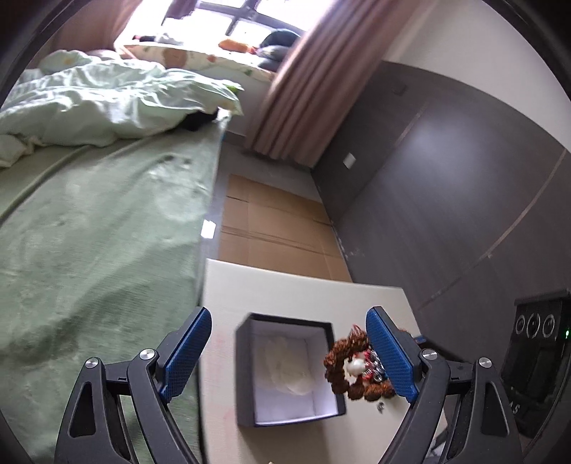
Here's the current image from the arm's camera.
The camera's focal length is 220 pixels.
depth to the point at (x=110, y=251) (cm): 22.0
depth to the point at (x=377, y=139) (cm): 110.9
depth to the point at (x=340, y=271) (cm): 113.0
